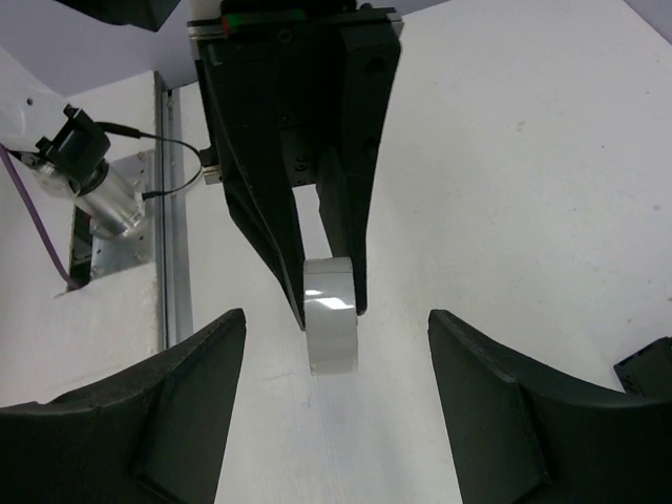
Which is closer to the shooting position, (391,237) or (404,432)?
(404,432)

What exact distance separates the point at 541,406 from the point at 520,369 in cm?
2.2

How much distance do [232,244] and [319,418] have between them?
0.24 meters

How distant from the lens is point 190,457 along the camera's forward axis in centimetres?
9.4

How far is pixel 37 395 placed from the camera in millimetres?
460

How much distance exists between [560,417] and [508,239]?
425 millimetres

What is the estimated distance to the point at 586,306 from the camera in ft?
1.34

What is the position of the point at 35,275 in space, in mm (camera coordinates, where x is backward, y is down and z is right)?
(-545, 28, -408)

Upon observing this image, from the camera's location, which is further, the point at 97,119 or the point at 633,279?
the point at 97,119

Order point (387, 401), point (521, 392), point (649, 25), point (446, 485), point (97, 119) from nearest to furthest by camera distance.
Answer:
point (521, 392) → point (446, 485) → point (387, 401) → point (649, 25) → point (97, 119)

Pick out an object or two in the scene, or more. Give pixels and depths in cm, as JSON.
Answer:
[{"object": "roll", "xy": [331, 327], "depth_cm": 15.5}]

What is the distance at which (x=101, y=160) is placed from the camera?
1.557ft

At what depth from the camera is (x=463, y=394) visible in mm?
108

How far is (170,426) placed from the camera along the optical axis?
0.08 metres

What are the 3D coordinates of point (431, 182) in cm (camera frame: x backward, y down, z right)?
(-50.8, -8.9, 11.1)

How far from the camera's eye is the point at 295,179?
0.21 m

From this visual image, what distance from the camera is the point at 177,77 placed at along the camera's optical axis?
73.5cm

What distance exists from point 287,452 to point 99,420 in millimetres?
371
